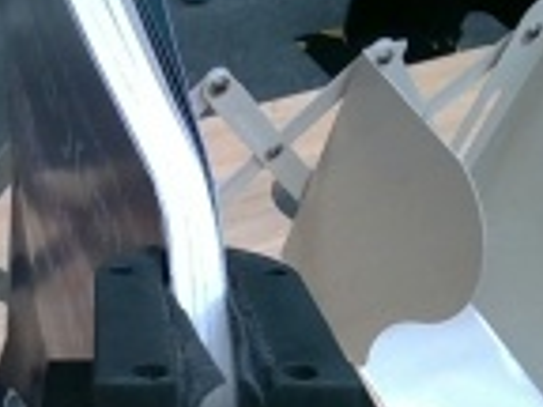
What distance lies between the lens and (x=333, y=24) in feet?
6.125

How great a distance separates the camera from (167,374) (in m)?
0.077

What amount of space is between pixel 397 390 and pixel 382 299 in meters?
0.071

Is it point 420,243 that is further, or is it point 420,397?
point 420,397

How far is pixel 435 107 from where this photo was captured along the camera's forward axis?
416 mm

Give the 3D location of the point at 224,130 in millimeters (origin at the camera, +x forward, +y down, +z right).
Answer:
(532, -47, -32)

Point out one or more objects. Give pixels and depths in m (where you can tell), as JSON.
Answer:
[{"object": "rack", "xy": [533, 197], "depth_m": 0.428}, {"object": "book", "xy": [96, 141]}]

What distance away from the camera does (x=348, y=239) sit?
0.387 meters

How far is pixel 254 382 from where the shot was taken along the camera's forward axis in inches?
3.29

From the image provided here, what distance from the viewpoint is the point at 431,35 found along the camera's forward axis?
1.508 metres

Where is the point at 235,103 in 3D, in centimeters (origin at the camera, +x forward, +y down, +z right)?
(33.1, -3.9, -1.6)

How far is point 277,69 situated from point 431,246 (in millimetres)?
1393

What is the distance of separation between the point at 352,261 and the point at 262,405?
1.025ft

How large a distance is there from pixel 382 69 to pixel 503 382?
18.7 cm

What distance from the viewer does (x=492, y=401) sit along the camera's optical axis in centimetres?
43.5

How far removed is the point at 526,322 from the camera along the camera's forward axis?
0.447 metres

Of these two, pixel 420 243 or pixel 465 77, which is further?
pixel 465 77

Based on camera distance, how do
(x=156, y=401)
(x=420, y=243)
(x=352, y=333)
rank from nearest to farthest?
(x=156, y=401) < (x=420, y=243) < (x=352, y=333)
